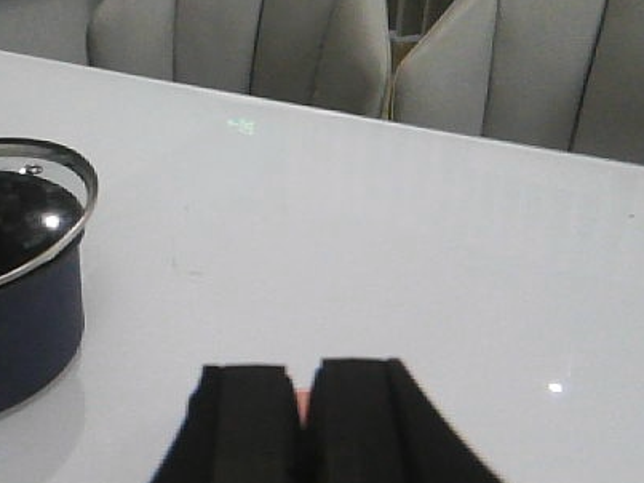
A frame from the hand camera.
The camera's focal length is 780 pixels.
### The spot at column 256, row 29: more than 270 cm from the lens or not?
no

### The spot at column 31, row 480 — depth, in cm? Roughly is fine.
That's 41 cm.

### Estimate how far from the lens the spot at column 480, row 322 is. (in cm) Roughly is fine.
Maybe 57 cm.

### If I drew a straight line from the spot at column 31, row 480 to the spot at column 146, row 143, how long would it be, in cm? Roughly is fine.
Close to 47 cm.

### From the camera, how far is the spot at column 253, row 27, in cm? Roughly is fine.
Estimated at 124 cm.

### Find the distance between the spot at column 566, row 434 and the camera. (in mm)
Roughly 473 mm.

